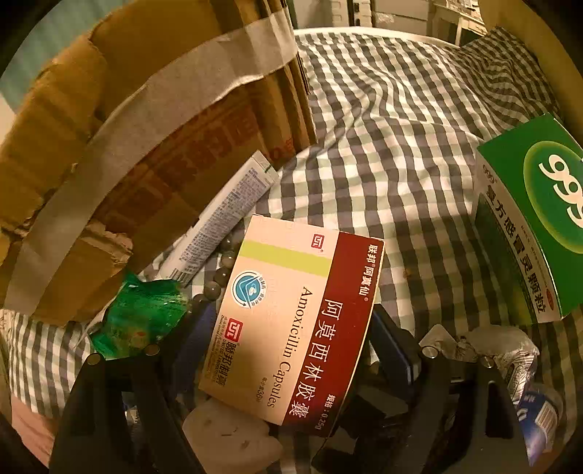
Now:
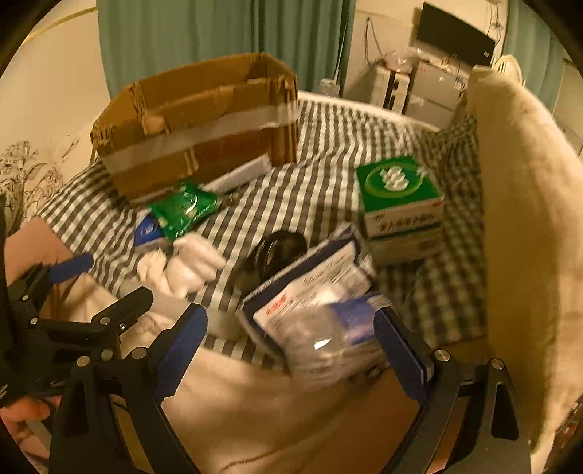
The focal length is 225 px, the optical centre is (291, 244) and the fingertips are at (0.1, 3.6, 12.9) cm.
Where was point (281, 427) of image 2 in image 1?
out of view
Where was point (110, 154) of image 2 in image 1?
[4, 305]
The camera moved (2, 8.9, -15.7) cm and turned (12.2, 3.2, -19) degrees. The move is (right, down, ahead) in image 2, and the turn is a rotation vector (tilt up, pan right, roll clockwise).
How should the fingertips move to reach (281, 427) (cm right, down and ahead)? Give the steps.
Same point in image 1: out of view, so can't triangulate
Depth ≈ 14.0 cm
Right of the camera ≈ -0.8 cm
Down from the camera ≈ 15.1 cm
From the fingertips = (right, down, depth) − fingertips = (-0.8, 15.1, 14.0) − (0.1, 3.6, 12.9) = (-0.9, 11.5, 1.1) cm
Between the fingers? no
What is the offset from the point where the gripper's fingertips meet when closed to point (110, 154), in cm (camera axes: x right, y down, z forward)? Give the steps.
Same point in image 1: (4, 305)
Lens distortion: too large to triangulate
Depth ≈ 18.5 cm
Right of the camera ≈ -21.3 cm
Down from the camera ≈ -10.6 cm
From the fingertips = (right, down, depth) − fingertips = (-21.3, -10.6, 18.5) − (0.1, 3.6, 12.9) = (-21.4, -14.2, 5.6) cm
Between the fingers? no
